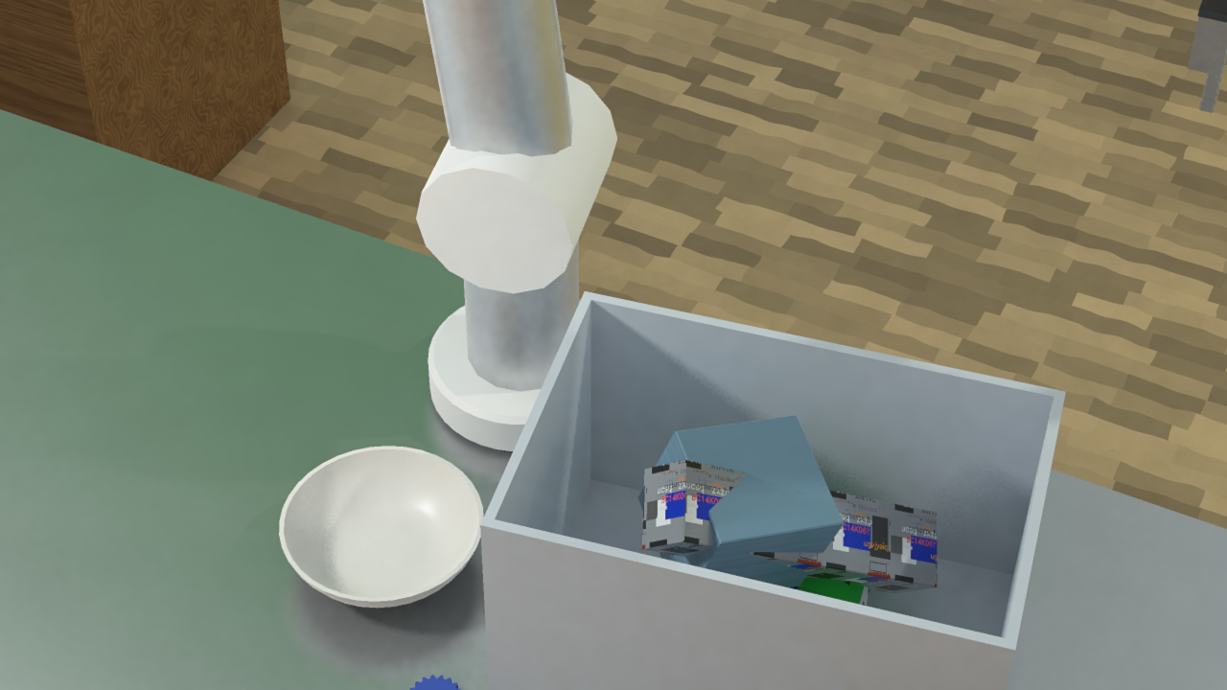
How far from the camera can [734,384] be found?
131.7cm

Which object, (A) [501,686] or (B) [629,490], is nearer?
(A) [501,686]

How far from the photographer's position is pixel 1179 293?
277.7 centimetres

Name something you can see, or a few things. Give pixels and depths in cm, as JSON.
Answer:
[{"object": "bowl", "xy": [381, 525], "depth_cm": 138.6}]

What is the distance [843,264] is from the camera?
281.2 centimetres

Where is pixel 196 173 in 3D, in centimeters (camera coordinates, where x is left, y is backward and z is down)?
(57.2, -287.4, -23.5)

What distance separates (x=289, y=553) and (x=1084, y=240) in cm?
176.6

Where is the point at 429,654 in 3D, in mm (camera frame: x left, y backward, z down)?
(115, -1317, 194)

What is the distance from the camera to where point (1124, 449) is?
2575 millimetres

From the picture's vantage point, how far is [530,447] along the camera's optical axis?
1223 mm

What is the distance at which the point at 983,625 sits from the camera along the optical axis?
133.4cm

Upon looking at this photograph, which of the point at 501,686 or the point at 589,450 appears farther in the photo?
the point at 589,450

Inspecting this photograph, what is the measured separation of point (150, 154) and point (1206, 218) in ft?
4.70

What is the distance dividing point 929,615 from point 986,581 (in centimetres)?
4.9

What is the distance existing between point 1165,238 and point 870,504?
5.624 feet

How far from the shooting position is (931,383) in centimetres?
126.8

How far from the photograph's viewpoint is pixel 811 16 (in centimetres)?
321.3
